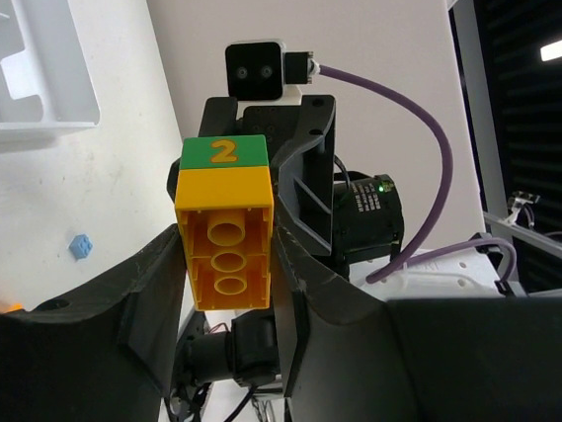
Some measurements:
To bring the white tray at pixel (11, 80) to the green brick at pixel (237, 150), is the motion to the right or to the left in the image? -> Right
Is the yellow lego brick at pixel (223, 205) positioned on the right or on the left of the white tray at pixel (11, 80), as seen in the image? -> Right
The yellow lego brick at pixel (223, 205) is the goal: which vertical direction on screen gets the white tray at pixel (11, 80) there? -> Down
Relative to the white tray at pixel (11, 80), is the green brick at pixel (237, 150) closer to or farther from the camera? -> Closer
